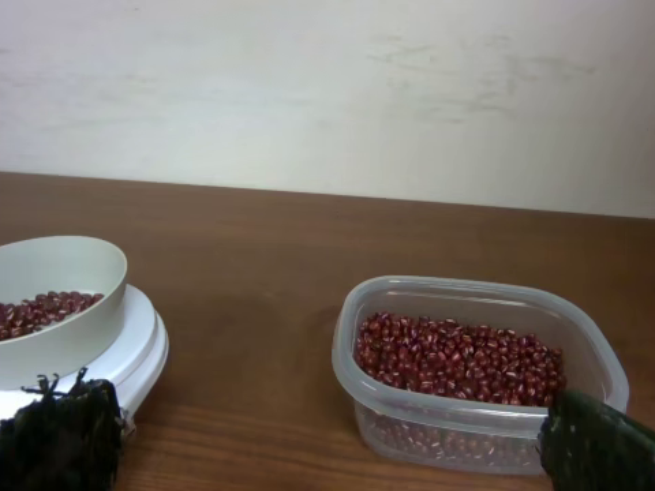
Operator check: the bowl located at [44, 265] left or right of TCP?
left
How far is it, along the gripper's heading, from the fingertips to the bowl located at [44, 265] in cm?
21.6
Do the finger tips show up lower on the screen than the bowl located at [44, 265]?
yes
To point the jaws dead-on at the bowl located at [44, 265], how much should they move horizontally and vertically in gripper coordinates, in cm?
21.9 to the left / 7.7 down
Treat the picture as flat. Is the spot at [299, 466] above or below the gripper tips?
below
